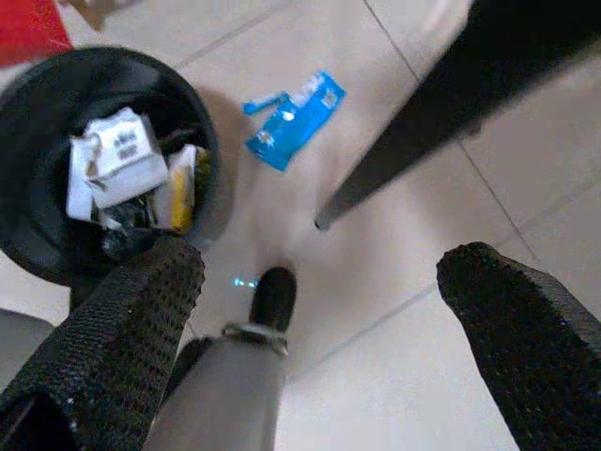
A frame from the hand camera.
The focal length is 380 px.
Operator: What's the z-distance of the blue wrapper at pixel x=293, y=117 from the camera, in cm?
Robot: Around 62 centimeters.
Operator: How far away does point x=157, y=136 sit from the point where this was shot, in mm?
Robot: Approximately 526 millimeters.
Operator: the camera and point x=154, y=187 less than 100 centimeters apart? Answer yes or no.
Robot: Yes.
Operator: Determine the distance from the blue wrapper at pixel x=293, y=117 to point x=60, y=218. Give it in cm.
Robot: Looks like 36 centimeters.
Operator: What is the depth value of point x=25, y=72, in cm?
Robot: It's 41 centimeters away.
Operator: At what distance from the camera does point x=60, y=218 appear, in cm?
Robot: Its depth is about 48 centimeters.
